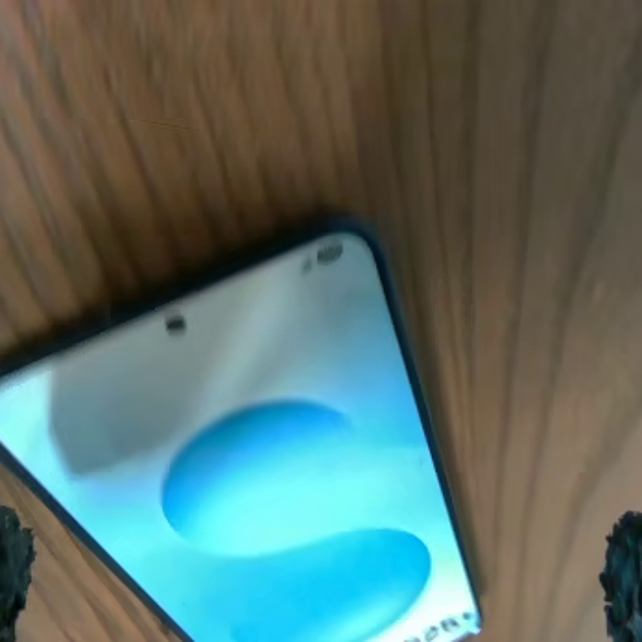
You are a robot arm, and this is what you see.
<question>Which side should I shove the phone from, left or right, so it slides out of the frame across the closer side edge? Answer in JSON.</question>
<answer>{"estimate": "right"}</answer>
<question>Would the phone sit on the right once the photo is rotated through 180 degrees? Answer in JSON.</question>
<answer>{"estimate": "yes"}</answer>
